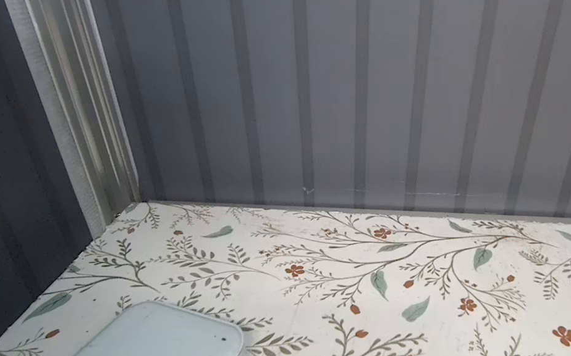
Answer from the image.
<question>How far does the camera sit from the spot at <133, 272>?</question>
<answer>about 0.369 meters</answer>
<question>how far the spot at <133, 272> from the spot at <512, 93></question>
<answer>about 0.371 meters</answer>
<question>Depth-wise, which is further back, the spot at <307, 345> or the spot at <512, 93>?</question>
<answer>the spot at <512, 93></answer>
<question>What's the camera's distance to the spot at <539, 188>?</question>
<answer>about 0.404 meters</answer>
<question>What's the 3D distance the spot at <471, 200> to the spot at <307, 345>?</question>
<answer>about 0.254 meters</answer>
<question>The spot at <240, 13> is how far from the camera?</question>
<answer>about 0.406 meters</answer>
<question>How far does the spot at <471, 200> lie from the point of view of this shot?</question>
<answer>about 0.425 meters</answer>
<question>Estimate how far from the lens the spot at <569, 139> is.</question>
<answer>about 0.377 meters</answer>
